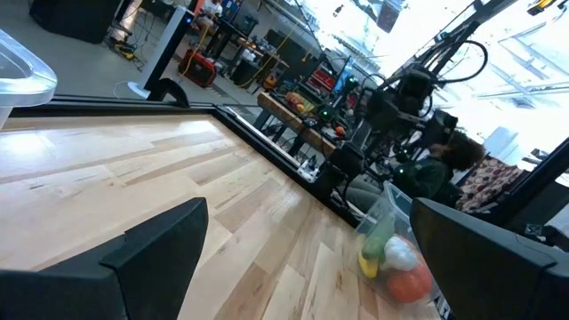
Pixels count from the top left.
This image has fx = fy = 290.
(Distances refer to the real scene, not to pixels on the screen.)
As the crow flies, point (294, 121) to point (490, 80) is 4332 millimetres.
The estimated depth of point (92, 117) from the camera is 424 millimetres.
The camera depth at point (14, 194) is 254 millimetres.
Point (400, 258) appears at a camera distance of 498 millimetres.
